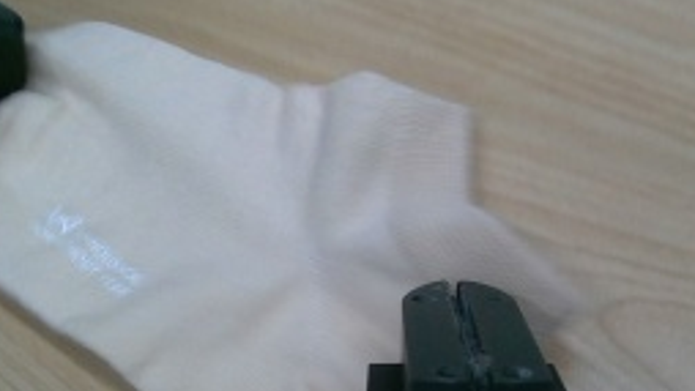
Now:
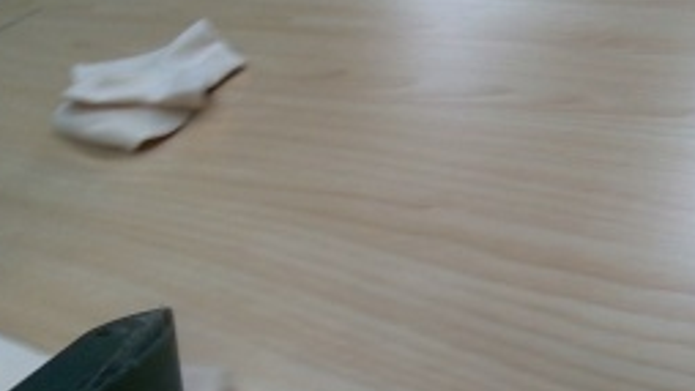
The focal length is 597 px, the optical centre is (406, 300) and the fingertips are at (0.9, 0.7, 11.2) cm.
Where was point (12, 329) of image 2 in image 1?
[167, 32]
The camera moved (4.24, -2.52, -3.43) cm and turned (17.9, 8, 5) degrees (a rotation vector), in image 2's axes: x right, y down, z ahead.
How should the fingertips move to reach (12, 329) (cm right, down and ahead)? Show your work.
Same point in image 1: (167, 32)
Lens distortion: small
Corrected for the turn = (167, 32) rotated by (-17.9, -8, -5) degrees = (73, 248)
Disparity in y = 248 − 329 = -81 px
Pixels from centre = 248 − 300 = -52 px
Depth = (focal length × move down − pixels from centre × move ahead) ÷ disparity = (597 × (-2.52) − (-52) × (-3.43)) ÷ (-81) = (-1504.44 − 178.36) ÷ (-81) = -1682.8 ÷ (-81) = 20.8 cm
Right of the camera = (x − centre x) × depth ÷ focal length = (12 − 406) × 20.8 ÷ 597 = -13.7 cm
Down from the camera = (y − centre y) × depth ÷ focal length = (329 − 300) × 20.8 ÷ 597 = 1.0 cm
From the fingertips = (right, down, depth) − fingertips = (-13.7, 1.0, 20.8) − (0.9, 0.7, 11.2) = (-14.6, 0.3, 9.6) cm
If I closed now, would that point be between the fingertips? no
